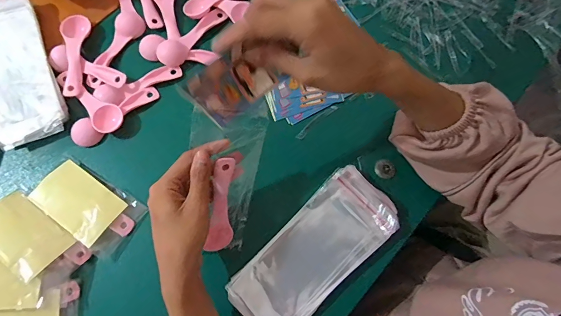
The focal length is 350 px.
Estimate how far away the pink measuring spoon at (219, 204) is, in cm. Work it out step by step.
Edges: (229, 157), (217, 251)
Actual size across the view ≈ 9.8 cm
Apparent size = √((229 - 217)² + (251 - 157)²) = 95 px
Distance from the camera = focal length · actual size / apparent size = 350 · 9.8 / 95 = 36.1 cm
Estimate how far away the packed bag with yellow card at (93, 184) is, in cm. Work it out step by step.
Edges: (42, 180), (131, 239)
Actual size across the view ≈ 12.3 cm
Apparent size = √((131 - 42)² + (239 - 180)²) = 107 px
Distance from the camera = focal length · actual size / apparent size = 350 · 12.3 / 107 = 40.2 cm
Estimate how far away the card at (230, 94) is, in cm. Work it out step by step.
Edges: (205, 113), (263, 68)
Actual size across the view ≈ 6.2 cm
Apparent size = √((263 - 205)² + (113 - 68)²) = 73 px
Distance from the camera = focal length · actual size / apparent size = 350 · 6.2 / 73 = 29.7 cm
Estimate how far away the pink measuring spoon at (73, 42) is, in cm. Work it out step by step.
Edges: (75, 14), (75, 96)
Actual size across the view ≈ 10.3 cm
Apparent size = 96 - 14 = 82 px
Distance from the camera = focal length · actual size / apparent size = 350 · 10.3 / 82 = 44.0 cm
